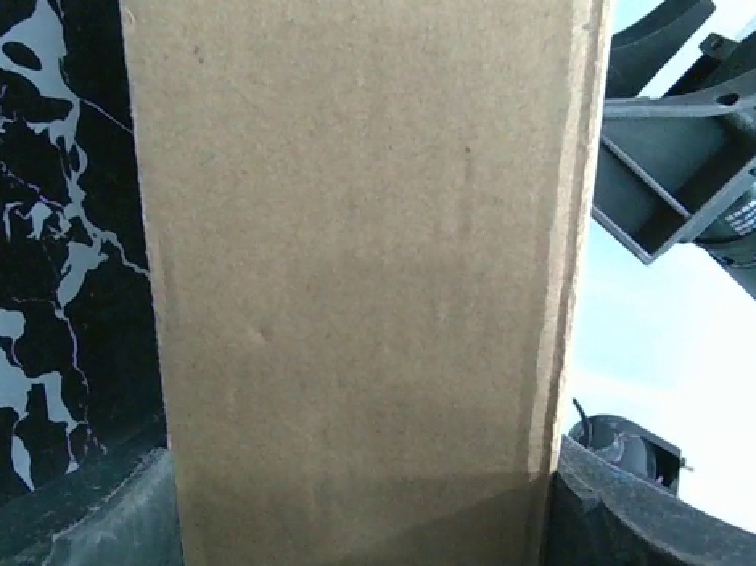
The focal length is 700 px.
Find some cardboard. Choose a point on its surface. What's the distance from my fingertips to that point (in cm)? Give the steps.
Where the fingertips would meet: pixel (357, 414), depth ≈ 14.9 cm
Cardboard: pixel (369, 74), depth ≈ 8.0 cm
Ahead = object depth − fingertip depth = 8.0 − 14.9 = -6.9 cm
Right of the fingertips ≈ 0.2 cm
Down from the fingertips ≈ -4.7 cm
Total distance = √(ahead² + right² + down²) = √((-6.9)² + 0.2² + (-4.7)²) = 8.4 cm
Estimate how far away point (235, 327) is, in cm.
9.0
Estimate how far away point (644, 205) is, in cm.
27.7
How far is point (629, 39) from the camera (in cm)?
31.8
